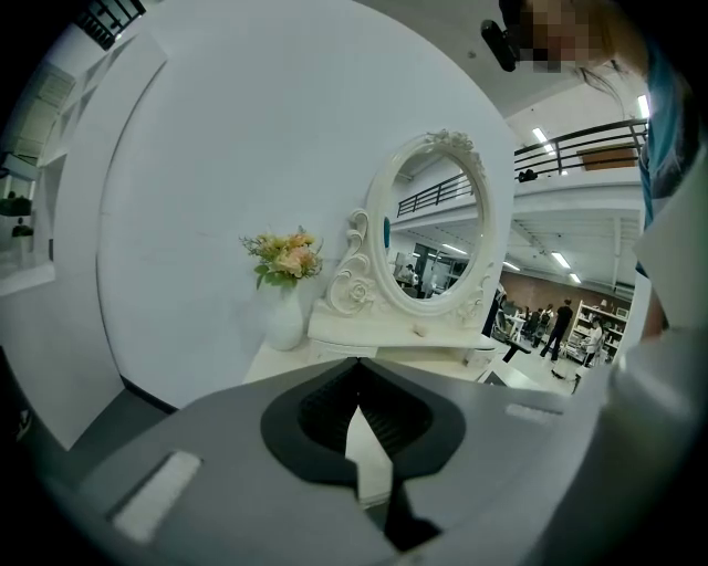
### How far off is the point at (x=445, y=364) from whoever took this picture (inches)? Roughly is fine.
Somewhere near 20 in.

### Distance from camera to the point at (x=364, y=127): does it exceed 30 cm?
Yes

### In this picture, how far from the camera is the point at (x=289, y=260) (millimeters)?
Estimated at 362 mm.

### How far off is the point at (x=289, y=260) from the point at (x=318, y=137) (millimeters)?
About 399 mm.

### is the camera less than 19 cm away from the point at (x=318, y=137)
No

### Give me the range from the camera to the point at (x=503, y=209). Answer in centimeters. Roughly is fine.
Close to 60 cm.

